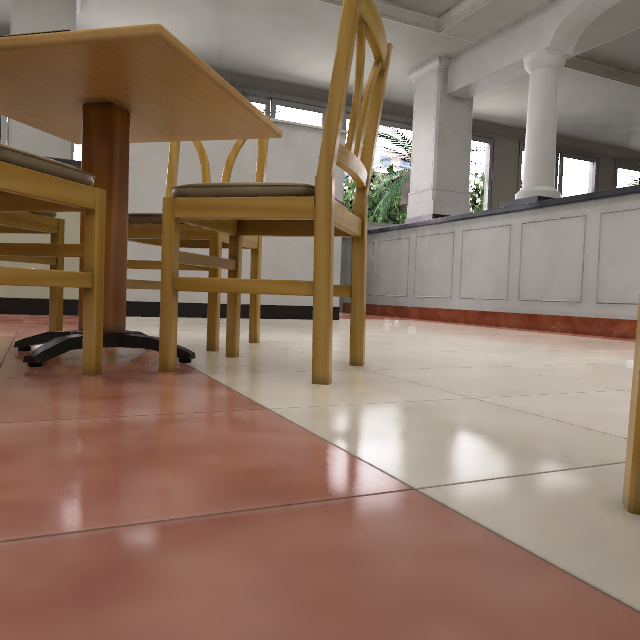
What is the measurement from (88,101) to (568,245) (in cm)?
339.9

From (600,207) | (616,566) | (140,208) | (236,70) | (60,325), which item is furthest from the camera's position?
(236,70)

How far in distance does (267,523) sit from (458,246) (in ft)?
16.052

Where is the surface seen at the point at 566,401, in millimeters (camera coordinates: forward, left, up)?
(1232, -512, -169)

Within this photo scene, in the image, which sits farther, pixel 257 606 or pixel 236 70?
pixel 236 70

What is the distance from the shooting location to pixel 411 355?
6.877 ft

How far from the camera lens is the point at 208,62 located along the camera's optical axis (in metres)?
5.826

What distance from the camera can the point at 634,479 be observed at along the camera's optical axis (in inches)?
22.81

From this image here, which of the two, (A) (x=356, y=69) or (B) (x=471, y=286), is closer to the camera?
(A) (x=356, y=69)

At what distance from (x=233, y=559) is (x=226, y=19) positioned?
522.2 cm

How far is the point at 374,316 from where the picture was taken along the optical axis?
19.890ft

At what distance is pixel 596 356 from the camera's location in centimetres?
233.0

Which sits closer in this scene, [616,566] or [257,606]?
[257,606]

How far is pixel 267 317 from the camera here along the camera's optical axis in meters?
4.590

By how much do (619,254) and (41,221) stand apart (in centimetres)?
333.4

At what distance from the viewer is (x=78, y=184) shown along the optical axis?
1273 millimetres

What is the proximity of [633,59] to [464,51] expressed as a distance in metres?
1.720

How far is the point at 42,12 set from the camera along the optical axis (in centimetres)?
427.6

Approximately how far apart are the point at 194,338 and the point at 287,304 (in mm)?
2202

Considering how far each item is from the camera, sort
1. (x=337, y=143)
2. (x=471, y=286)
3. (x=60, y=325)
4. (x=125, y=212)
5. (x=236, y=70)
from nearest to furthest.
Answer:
(x=337, y=143)
(x=125, y=212)
(x=60, y=325)
(x=471, y=286)
(x=236, y=70)

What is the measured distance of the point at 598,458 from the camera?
78.5 centimetres

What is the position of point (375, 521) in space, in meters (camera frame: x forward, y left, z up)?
(0.536, -0.050, -0.182)

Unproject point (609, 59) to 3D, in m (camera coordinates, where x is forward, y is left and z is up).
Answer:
(5.673, -2.768, 2.491)
